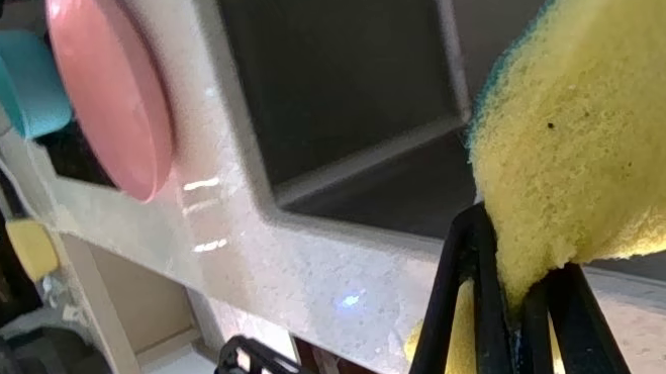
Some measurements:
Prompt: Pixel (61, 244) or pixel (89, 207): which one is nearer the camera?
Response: That would be pixel (89, 207).

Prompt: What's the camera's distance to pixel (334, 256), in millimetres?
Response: About 439 mm.

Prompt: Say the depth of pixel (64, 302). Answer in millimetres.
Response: Approximately 1423 mm.

